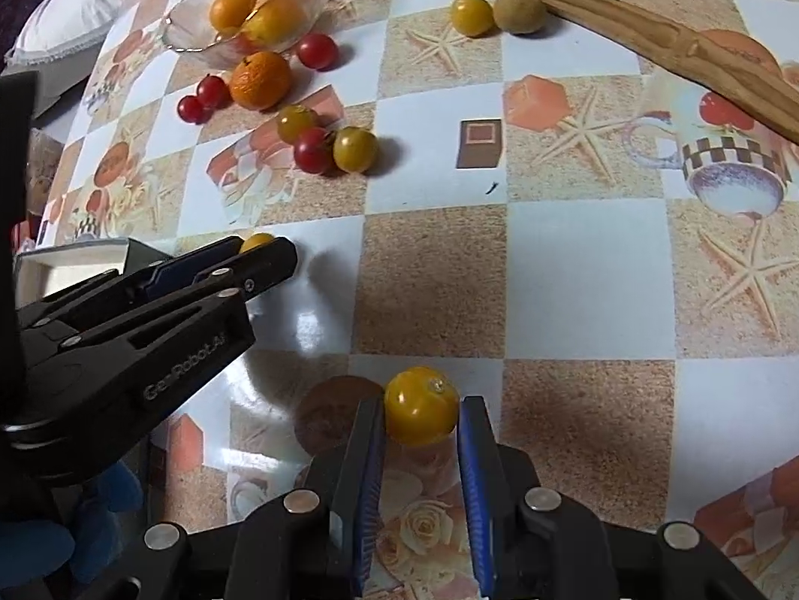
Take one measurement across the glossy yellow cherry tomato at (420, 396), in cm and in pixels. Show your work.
Physical size ≈ 2.2 cm
Edges: (416, 366), (427, 445)
Apparent size = √((427 - 416)² + (445 - 366)²) = 80 px
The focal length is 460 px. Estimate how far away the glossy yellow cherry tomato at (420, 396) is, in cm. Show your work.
Distance from the camera = focal length × physical size / apparent size = 460 × 2.2 / 80 = 12.7 cm
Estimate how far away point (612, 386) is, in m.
0.157
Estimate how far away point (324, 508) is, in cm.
7.8
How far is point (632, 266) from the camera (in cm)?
16.3
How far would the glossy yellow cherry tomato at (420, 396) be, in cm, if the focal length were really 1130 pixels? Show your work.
Distance from the camera = focal length × physical size / apparent size = 1130 × 2.2 / 80 = 31.1 cm
